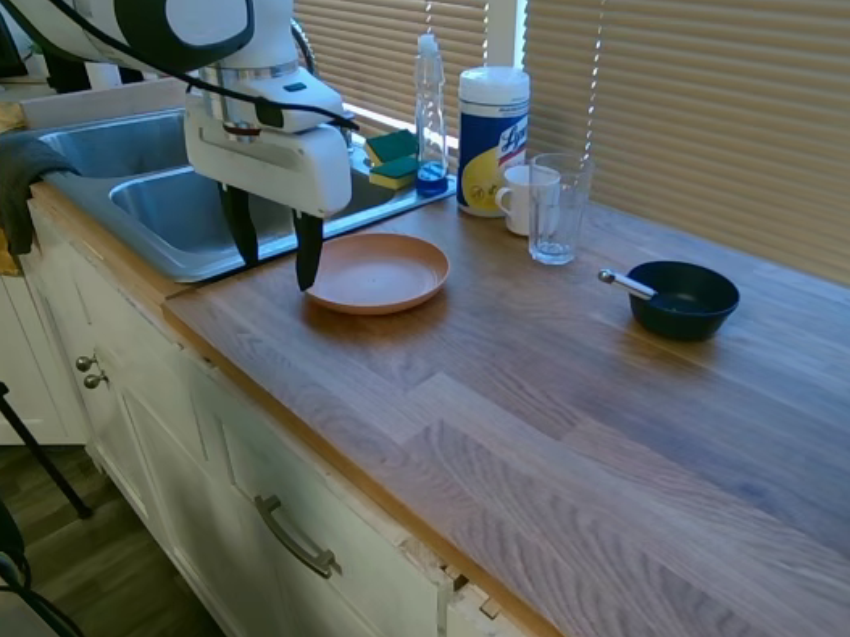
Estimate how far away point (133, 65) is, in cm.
47.1
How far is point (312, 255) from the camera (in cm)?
63.5
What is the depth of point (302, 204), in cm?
58.0
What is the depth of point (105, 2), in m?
0.429
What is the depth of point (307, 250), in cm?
62.4
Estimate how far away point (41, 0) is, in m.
0.464
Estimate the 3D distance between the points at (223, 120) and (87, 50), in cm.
11.2
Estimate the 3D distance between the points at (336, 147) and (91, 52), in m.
0.196
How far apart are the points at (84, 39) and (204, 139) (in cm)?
17.0
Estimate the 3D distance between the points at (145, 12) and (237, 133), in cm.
15.1
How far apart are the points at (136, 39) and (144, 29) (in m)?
0.010
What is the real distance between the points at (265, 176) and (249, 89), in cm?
8.8
